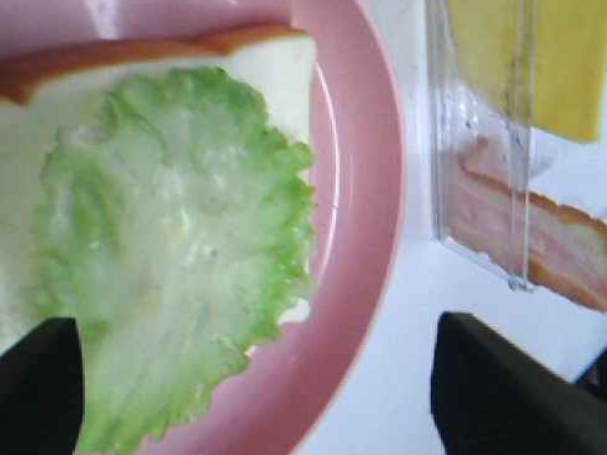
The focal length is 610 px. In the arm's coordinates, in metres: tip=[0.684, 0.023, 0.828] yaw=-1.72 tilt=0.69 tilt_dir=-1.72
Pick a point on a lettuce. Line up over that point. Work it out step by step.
Lettuce: pixel (174, 233)
Where the gripper would land: (100, 244)
Error right in the image ≈ 0.024 m
Error up in the image ≈ -0.004 m
Image right, in the arm's axes = (cos(yaw), sin(yaw)) = (cos(-1.72), sin(-1.72)) = (-0.149, -0.989)
Image up, in the arm's axes = (-sin(yaw), cos(yaw)) = (0.989, -0.149)
Move = error right × image right + error up × image up = 0.024 × (-0.149, -0.989) + (-0.004) × (0.989, -0.149) = (-0.008, -0.023) m
Goal = tip + move = (0.684, 0.023) + (-0.008, -0.023) = (0.676, 0.000) m
Length of the move = √((-0.008)² + (-0.023)²) = 0.024 m
Lined up already (within 0.02 m)? 0.024 ≥ 0.02, so no
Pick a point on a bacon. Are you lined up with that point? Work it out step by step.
Bacon: pixel (573, 261)
Where the gripper would land: (100, 244)
Error right in the image ≈ 0.189 m
Error up in the image ≈ -0.042 m
Image right, in the arm's axes = (cos(yaw), sin(yaw)) = (cos(-1.72), sin(-1.72)) = (-0.149, -0.989)
Image up, in the arm's axes = (-sin(yaw), cos(yaw)) = (0.989, -0.149)
Move = error right × image right + error up × image up = 0.189 × (-0.149, -0.989) + (-0.042) × (0.989, -0.149) = (-0.070, -0.181) m
Goal = tip + move = (0.684, 0.023) + (-0.070, -0.181) = (0.614, -0.158) m
Length of the move = √((-0.070)² + (-0.181)²) = 0.194 m
Lined up (within 0.02 m)? 0.194 ≥ 0.02, so no
